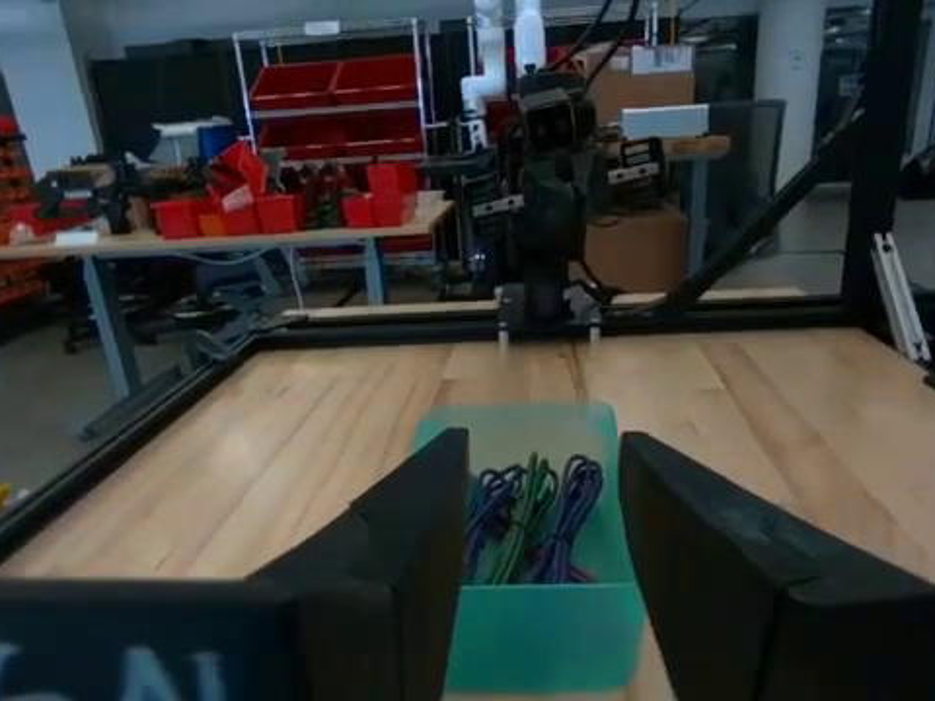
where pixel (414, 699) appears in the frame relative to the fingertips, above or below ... Below.
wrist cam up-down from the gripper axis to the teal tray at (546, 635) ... Down by 0.148 m.
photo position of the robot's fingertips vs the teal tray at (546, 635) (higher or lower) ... Higher.
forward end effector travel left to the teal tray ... 0.115 m.
